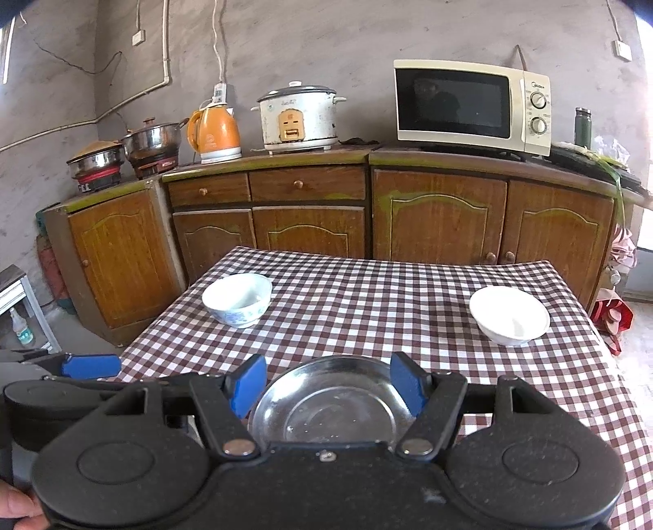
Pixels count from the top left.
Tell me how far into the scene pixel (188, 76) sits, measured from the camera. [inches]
47.3
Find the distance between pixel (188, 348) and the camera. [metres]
0.491
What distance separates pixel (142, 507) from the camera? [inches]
1.3
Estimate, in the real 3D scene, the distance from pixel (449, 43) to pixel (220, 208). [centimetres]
112.0
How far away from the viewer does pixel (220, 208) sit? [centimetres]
97.8
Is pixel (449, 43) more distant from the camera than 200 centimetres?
no
